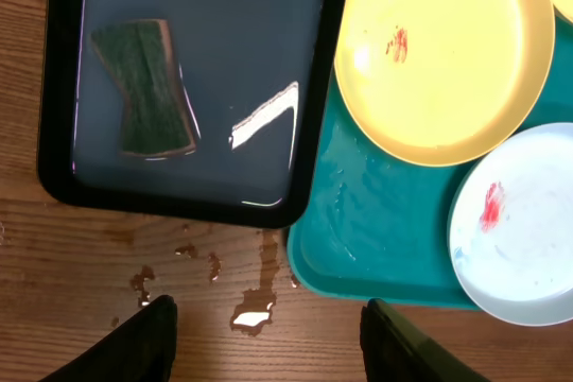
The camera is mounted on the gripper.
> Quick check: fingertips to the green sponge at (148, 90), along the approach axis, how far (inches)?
roughly 6.8 in
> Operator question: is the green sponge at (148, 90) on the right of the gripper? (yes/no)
no
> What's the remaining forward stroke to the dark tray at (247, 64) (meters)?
roughly 0.210 m
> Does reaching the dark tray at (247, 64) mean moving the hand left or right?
left
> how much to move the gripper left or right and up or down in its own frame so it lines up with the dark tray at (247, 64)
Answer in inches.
left: 0.7 in / up: 1.7 in
